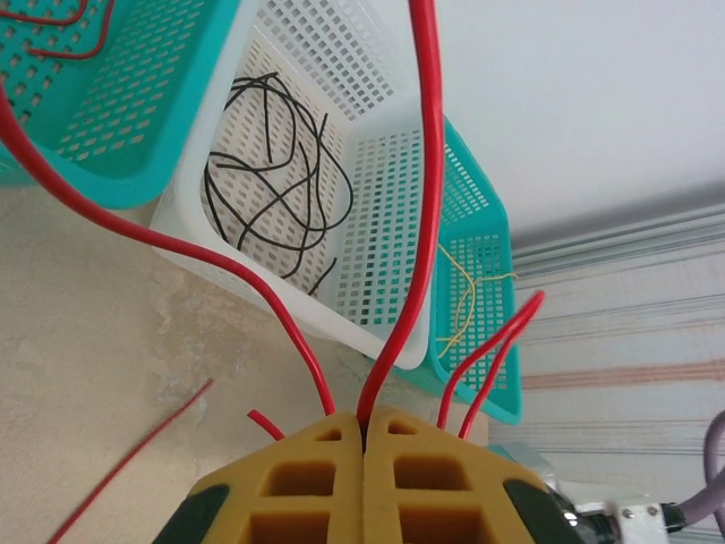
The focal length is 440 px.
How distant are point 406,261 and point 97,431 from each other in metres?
0.29

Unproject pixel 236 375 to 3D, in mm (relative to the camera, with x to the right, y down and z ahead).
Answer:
(-97, 85, 351)

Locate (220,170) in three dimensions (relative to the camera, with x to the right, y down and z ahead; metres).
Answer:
(-0.116, -0.083, 0.371)

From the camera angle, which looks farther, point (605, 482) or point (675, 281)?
point (675, 281)

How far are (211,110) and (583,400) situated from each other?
0.76 meters

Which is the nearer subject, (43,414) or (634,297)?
(43,414)

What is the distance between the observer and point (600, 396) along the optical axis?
73.7 centimetres

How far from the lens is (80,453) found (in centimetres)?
25.1

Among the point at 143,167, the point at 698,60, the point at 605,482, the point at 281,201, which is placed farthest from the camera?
the point at 605,482

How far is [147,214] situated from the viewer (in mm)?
315

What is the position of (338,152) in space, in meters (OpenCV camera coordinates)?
(-0.024, -0.140, 0.531)

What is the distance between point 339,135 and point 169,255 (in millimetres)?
293

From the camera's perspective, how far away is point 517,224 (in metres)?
0.93

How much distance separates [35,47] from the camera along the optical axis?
0.27 metres

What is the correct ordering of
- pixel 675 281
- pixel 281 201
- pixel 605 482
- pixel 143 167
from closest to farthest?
pixel 143 167 < pixel 281 201 < pixel 605 482 < pixel 675 281

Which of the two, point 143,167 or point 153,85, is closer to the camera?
point 143,167

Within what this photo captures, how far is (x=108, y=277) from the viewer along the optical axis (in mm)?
284

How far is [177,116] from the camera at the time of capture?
0.23 meters

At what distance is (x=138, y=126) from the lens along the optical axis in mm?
231

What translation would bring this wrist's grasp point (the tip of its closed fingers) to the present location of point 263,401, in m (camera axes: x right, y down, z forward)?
(-0.080, 0.076, 0.274)

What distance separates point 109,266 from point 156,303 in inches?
1.57

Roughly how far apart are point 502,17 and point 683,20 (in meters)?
0.21

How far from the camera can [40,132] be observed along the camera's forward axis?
0.26m

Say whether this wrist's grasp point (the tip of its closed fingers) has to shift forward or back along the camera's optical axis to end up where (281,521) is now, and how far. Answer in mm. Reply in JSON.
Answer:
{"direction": "back", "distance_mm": 35}

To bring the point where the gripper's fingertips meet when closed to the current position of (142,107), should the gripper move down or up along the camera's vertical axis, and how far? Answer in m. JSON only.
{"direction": "up", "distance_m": 0.123}

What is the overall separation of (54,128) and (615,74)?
65.5cm

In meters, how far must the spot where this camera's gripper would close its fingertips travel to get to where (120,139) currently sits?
0.21
